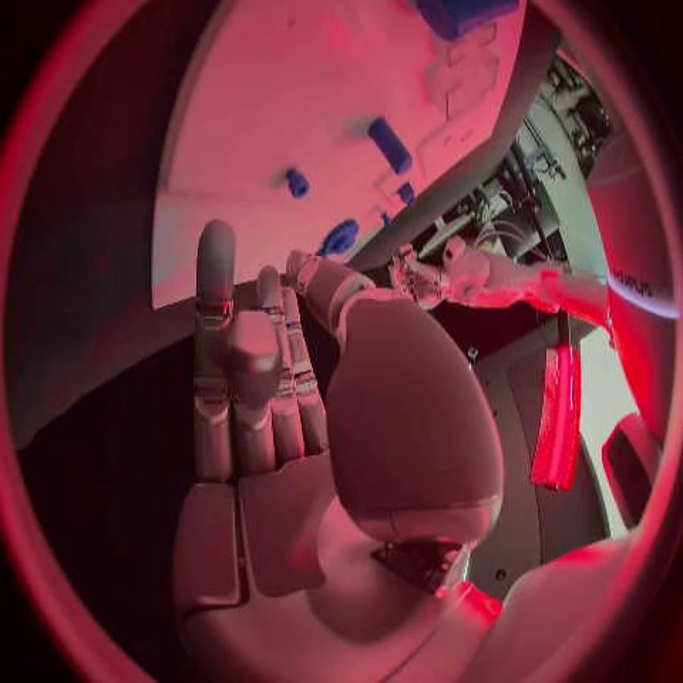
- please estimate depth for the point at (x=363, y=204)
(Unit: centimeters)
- 23.7 centimetres.
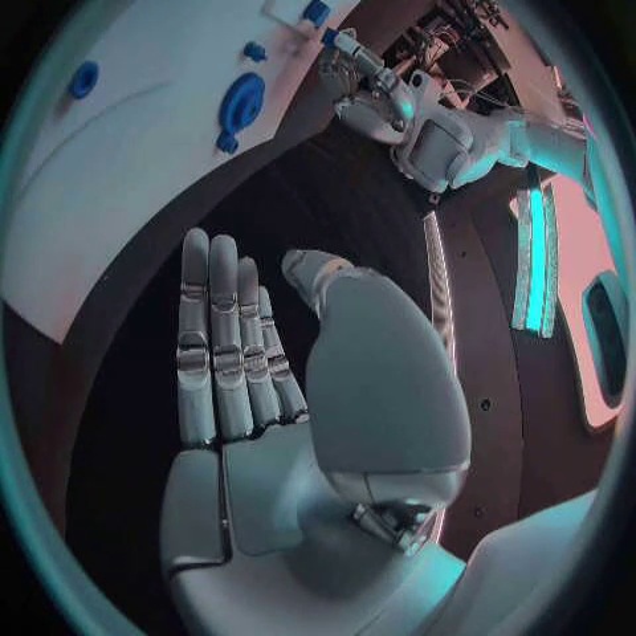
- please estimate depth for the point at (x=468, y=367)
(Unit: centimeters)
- 124.4 centimetres.
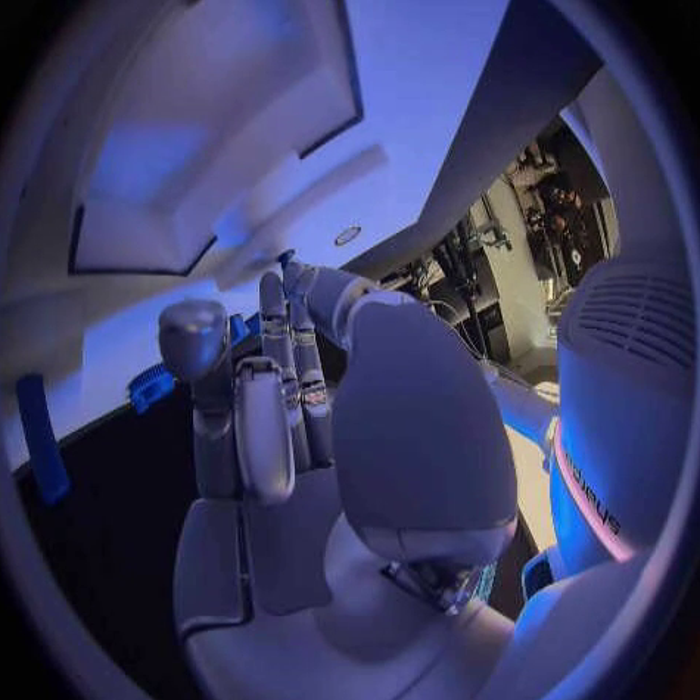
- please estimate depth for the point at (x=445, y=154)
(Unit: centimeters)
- 10.1 centimetres.
